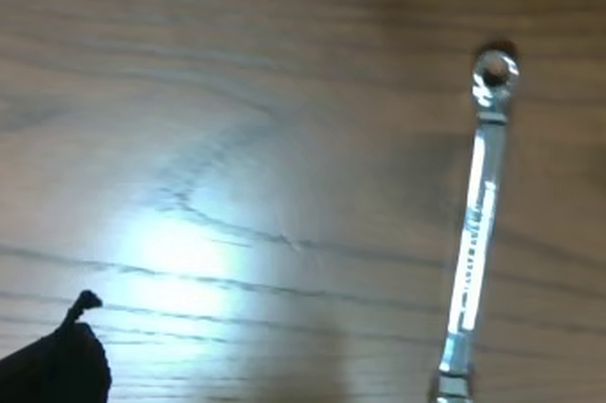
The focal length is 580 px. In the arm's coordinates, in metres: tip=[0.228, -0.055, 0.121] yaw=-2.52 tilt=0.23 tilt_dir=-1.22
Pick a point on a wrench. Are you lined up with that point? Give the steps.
Wrench: at (494, 70)
Where the gripper would land: (357, 175)
Offset right in the picture ≈ 0.052 m
Offset up in the picture ≈ 0.042 m
Picture right, in the arm's axes = (cos(yaw), sin(yaw)) = (cos(-2.52), sin(-2.52)) = (-0.813, -0.582)
Picture up, in the arm's axes = (-sin(yaw), cos(yaw)) = (0.582, -0.813)
Move = offset right × picture right + offset up × picture up = 0.052 × (-0.813, -0.582) + 0.042 × (0.582, -0.813) = (-0.018, -0.064) m
Goal = tip + move = (0.228, -0.055) + (-0.018, -0.064) = (0.210, -0.119) m
Distance to move = √((-0.018)² + (-0.064)²) = 0.066 m
Lined up (within 0.02 m)? 0.066 ≥ 0.02, so no
